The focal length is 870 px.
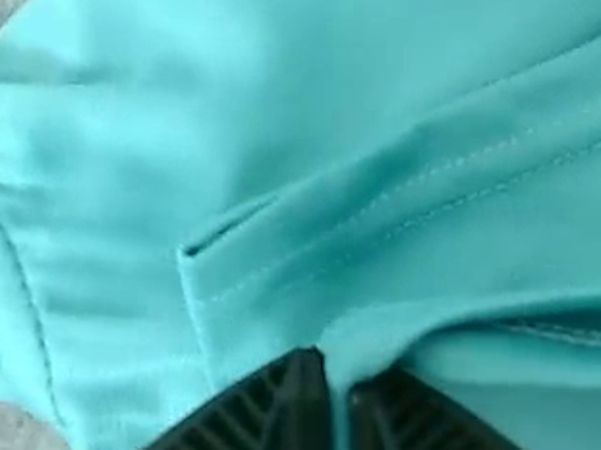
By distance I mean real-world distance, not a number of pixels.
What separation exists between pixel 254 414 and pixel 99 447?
5.2 cm

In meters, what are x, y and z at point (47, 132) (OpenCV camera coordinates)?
(-0.042, -0.015, 0.149)

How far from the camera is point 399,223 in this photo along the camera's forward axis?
0.153m

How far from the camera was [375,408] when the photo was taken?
11.6 centimetres

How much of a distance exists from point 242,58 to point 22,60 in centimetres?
3.9

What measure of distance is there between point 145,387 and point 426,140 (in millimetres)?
65

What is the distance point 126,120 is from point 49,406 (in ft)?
0.163

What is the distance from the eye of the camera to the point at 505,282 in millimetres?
149

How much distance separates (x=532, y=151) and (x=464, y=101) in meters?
0.015

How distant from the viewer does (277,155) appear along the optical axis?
15.3 centimetres

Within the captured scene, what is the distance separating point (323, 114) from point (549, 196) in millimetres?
42

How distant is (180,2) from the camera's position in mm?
157

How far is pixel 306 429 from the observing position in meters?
0.117

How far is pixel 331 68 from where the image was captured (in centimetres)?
15.3

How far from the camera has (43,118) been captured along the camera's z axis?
15.0 centimetres

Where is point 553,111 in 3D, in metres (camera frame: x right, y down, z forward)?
(0.044, -0.020, 0.148)

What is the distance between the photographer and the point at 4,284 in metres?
0.145

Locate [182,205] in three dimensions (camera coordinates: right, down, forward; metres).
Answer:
(-0.020, -0.003, 0.153)
